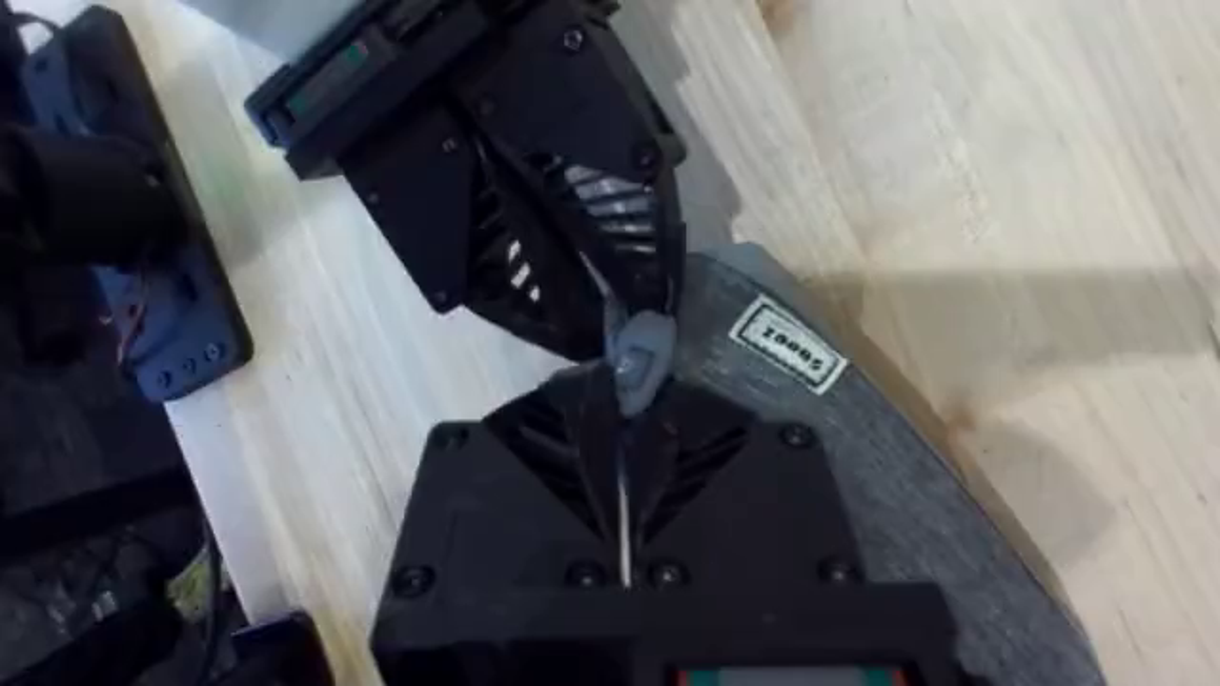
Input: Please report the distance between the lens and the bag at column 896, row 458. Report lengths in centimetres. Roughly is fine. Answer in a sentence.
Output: Looking through the camera, the bag at column 896, row 458 is about 22 cm away.
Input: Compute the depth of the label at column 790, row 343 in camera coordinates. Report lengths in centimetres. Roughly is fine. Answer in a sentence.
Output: Seen from the camera, the label at column 790, row 343 lies at a depth of 23 cm.
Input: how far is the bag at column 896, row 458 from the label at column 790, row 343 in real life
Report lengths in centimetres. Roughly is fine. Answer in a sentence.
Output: The label at column 790, row 343 and the bag at column 896, row 458 sit about 5 cm from each other.
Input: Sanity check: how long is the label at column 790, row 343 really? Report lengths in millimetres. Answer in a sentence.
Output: The longest visible dimension of the label at column 790, row 343 is 38 mm.
